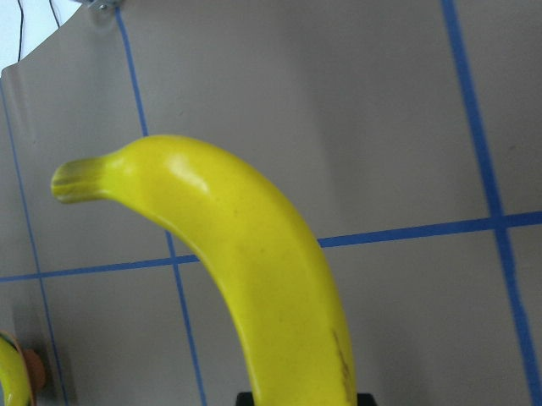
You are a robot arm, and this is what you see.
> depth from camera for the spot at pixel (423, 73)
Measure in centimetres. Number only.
33.2
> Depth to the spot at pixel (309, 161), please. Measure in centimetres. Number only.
40.3
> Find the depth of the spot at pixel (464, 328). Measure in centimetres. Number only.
33.6
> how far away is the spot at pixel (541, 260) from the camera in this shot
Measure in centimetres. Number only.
30.0
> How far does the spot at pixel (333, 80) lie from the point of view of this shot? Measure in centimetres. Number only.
37.9
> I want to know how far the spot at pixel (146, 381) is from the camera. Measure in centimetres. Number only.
60.4
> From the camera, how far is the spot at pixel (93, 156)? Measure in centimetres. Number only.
61.6
